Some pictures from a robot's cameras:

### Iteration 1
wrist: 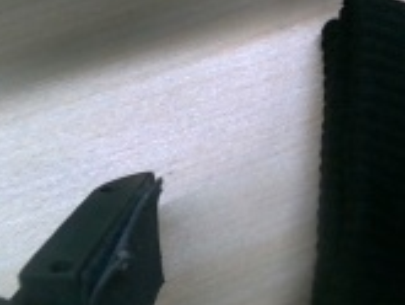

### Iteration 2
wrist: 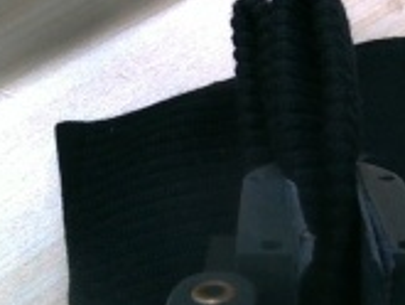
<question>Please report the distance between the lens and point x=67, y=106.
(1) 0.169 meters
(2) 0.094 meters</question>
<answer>1</answer>
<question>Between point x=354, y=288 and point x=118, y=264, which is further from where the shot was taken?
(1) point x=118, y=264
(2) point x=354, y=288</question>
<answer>1</answer>
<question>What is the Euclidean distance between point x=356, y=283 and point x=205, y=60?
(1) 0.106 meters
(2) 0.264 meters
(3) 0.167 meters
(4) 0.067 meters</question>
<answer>1</answer>

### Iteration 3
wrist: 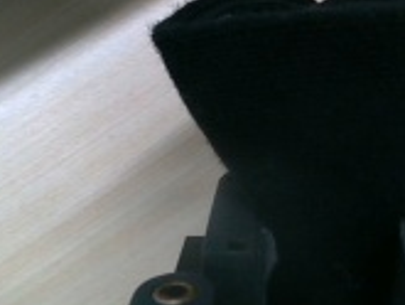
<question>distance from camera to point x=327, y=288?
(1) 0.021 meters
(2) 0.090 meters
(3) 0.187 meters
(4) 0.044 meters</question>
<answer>2</answer>

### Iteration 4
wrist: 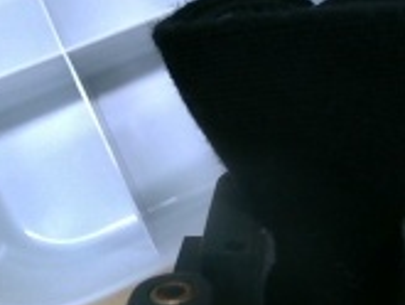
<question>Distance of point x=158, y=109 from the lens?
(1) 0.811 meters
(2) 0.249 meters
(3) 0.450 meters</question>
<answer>2</answer>
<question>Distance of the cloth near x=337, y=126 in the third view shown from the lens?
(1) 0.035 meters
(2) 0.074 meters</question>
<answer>2</answer>
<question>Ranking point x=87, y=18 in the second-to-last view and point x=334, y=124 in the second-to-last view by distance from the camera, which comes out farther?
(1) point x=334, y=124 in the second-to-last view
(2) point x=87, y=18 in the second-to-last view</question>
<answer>2</answer>
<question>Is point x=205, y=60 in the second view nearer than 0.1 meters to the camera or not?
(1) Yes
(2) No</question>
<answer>2</answer>
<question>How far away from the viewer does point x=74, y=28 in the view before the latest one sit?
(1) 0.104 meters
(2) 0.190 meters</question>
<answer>2</answer>
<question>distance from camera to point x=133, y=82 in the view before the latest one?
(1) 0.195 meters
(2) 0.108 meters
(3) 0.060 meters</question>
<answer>1</answer>
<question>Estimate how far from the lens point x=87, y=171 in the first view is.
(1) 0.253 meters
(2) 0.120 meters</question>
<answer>2</answer>
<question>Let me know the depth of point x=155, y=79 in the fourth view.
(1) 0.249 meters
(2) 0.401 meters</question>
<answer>1</answer>
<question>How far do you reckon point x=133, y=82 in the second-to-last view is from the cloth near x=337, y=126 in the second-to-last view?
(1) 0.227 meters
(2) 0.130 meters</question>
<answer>2</answer>
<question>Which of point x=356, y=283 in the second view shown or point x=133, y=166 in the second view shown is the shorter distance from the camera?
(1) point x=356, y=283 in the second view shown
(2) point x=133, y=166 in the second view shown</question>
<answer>1</answer>
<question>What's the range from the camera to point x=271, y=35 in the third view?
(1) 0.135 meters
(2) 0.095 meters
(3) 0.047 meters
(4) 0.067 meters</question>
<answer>4</answer>
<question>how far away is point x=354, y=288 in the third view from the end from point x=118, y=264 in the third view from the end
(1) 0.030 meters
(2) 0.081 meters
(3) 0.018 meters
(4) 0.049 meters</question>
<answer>2</answer>
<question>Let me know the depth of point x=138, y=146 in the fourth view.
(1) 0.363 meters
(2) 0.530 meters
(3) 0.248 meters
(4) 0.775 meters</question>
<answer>3</answer>
